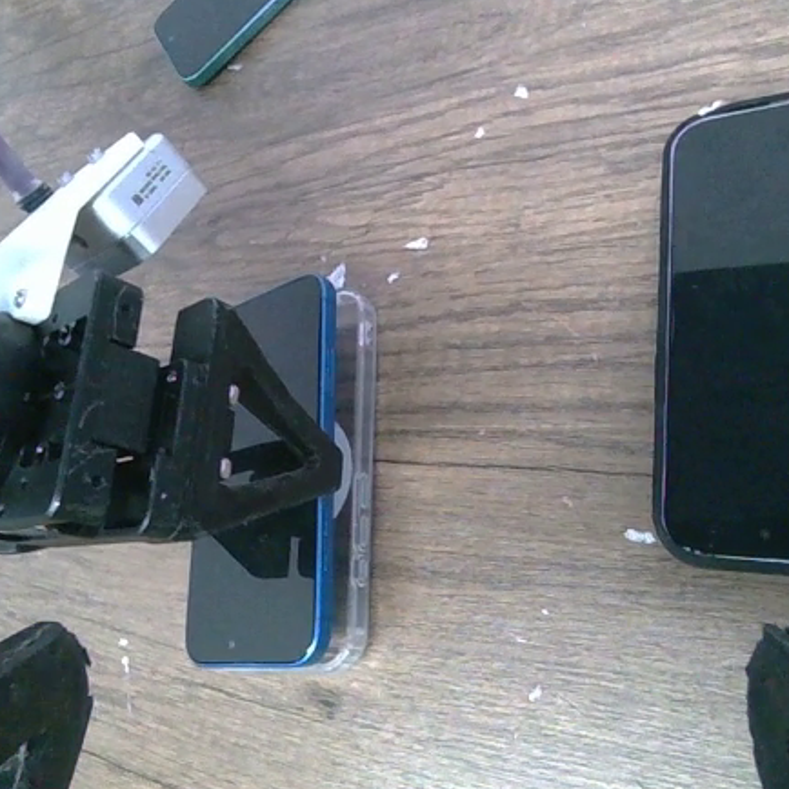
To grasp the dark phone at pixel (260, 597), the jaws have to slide left.
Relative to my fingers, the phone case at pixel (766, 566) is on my right.
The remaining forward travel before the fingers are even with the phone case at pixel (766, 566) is 8.8 cm.
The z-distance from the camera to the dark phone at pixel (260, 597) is 25.5 cm.
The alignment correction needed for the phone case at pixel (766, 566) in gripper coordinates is 9.7 cm to the right and 4.8 cm down.
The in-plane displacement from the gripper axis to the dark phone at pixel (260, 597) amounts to 5.5 cm to the left and 9.5 cm down.
